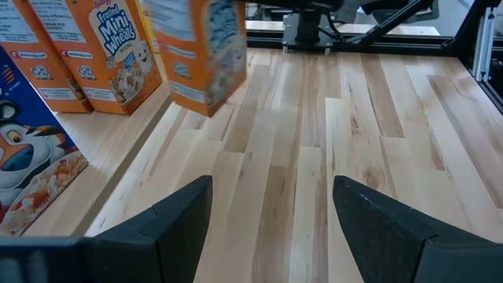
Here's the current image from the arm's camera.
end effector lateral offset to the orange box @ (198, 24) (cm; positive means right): -4.8
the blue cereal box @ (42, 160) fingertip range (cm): 18.0
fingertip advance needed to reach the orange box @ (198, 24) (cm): 9.7
